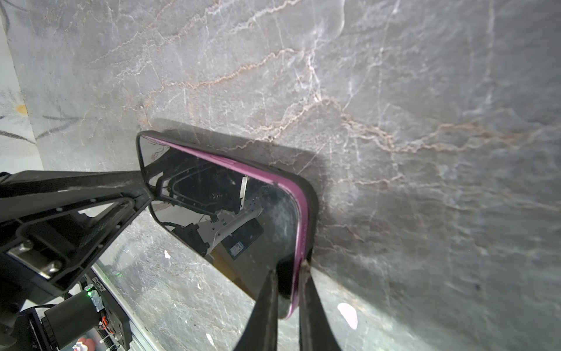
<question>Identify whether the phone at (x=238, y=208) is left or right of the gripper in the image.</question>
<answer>Left.</answer>
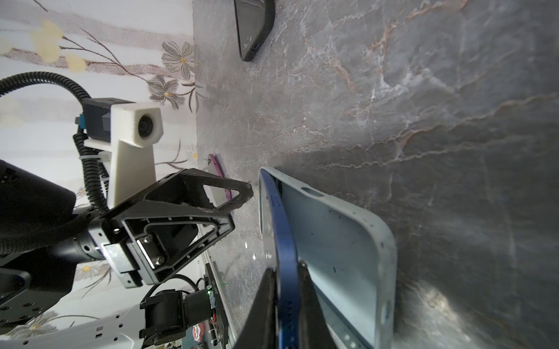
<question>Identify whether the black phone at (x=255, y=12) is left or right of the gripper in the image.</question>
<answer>Left.</answer>
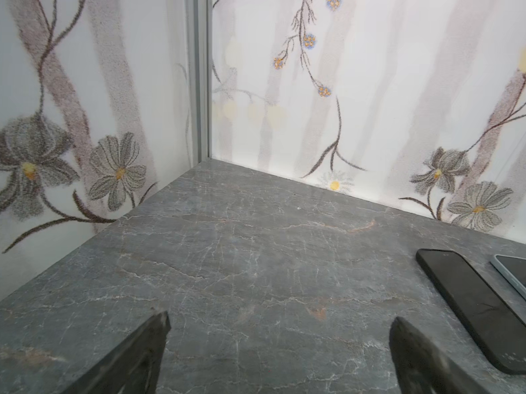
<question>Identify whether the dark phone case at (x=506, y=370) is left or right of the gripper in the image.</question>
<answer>Right.</answer>
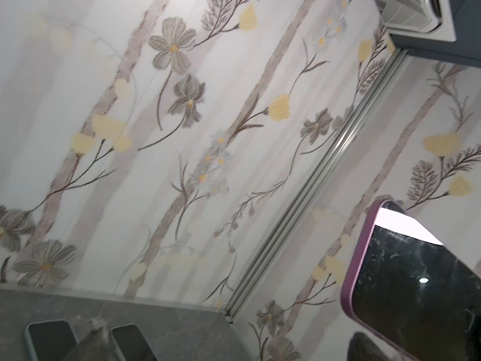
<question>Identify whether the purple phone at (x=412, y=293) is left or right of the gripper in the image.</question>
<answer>Right.</answer>
